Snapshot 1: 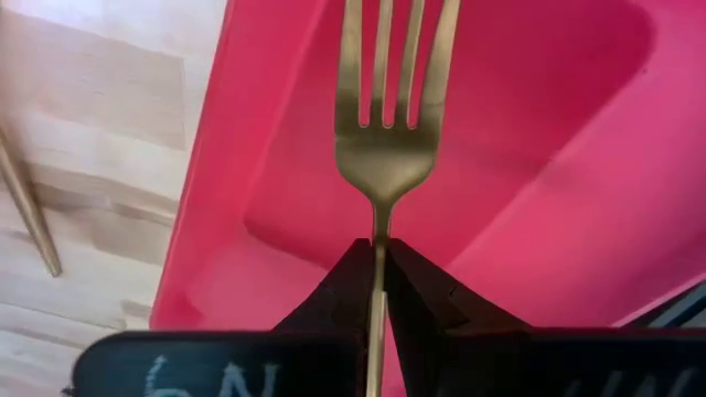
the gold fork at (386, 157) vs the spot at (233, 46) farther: The spot at (233, 46).
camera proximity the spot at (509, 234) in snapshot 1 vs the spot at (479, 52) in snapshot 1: The spot at (479, 52) in snapshot 1.
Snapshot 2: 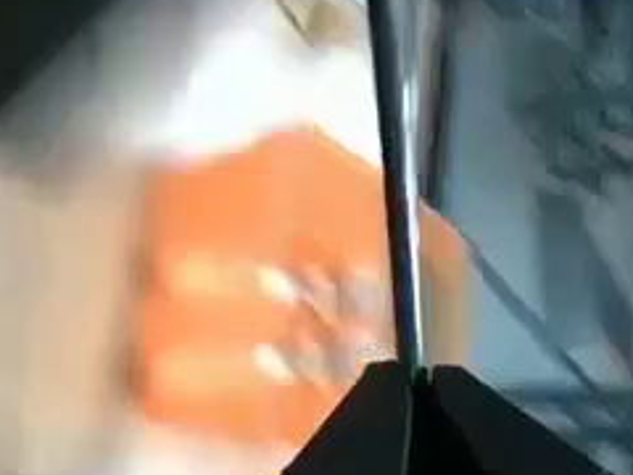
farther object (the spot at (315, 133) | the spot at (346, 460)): The spot at (315, 133).
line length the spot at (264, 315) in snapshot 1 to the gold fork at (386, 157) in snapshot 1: 0.18 m.
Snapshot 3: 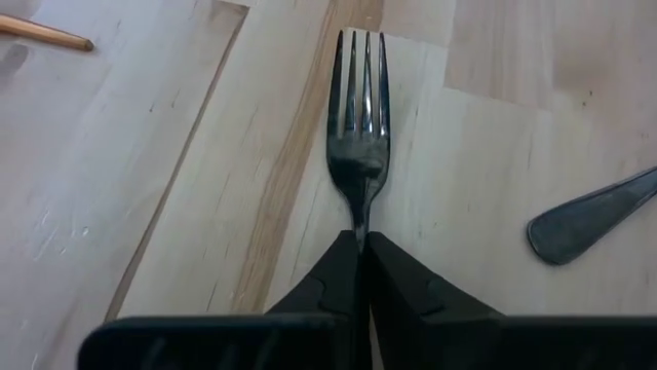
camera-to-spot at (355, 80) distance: 0.10 m.
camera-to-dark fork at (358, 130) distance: 0.10 m.
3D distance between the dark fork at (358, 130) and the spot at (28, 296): 0.10 m.
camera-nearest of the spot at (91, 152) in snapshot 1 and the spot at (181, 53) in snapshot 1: The spot at (181, 53) in snapshot 1.
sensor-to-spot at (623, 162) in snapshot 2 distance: 3.75 m.
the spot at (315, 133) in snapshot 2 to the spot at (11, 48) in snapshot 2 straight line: 0.22 m.
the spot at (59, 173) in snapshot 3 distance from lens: 0.10 m.
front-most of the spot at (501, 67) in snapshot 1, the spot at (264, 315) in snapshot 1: The spot at (501, 67) in snapshot 1.
